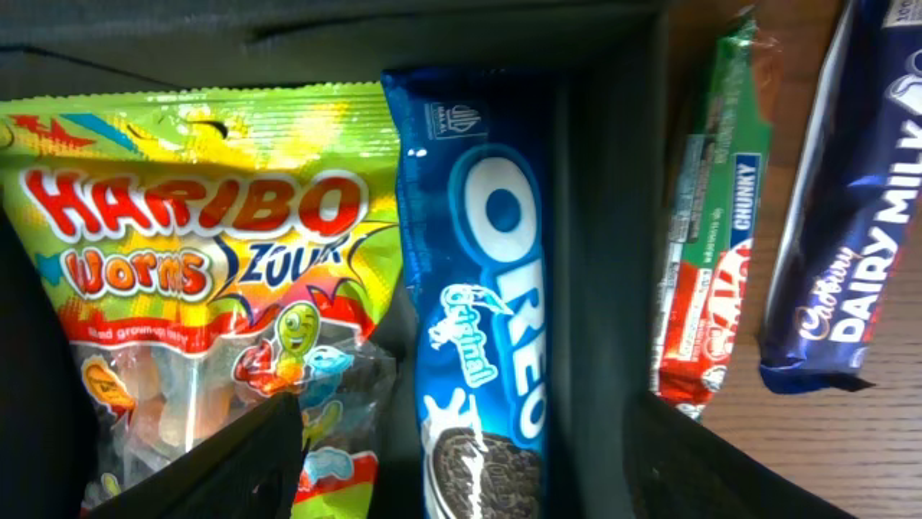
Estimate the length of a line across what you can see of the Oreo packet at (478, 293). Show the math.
Real size ≈ 4.1 cm
Edges: (411, 293), (546, 293)
Size in pixels = 546 - 411 = 135 px
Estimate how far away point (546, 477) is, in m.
0.155
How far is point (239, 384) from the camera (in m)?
0.164
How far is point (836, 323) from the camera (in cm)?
15.8
